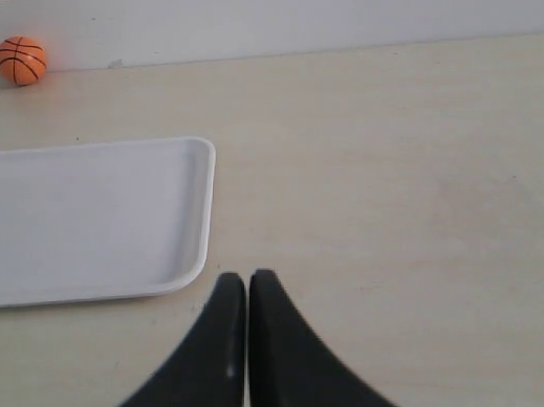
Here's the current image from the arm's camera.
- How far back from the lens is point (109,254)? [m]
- 0.388 metres.
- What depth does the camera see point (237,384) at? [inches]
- 3.1 inches.
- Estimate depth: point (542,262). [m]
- 0.356 metres.
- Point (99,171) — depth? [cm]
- 47.6 centimetres.
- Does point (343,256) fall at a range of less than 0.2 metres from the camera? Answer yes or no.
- No.
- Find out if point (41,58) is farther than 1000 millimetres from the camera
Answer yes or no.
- No.
